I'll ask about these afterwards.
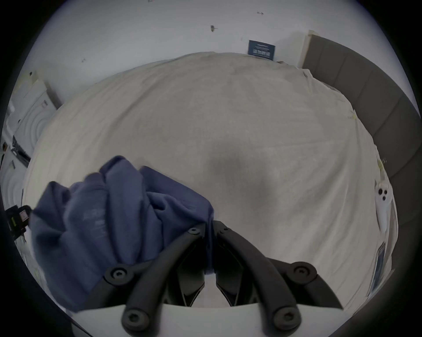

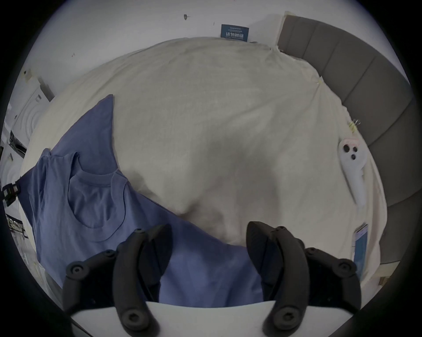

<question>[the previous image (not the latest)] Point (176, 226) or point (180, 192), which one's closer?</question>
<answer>point (176, 226)</answer>
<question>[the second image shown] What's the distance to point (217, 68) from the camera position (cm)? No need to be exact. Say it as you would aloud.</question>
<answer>twenty-three centimetres</answer>
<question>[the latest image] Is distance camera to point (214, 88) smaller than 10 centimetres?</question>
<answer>no</answer>
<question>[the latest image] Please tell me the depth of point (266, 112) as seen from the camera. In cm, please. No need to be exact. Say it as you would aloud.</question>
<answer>seventeen centimetres</answer>
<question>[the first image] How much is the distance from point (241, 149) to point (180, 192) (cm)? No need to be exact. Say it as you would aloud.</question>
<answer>ten centimetres</answer>
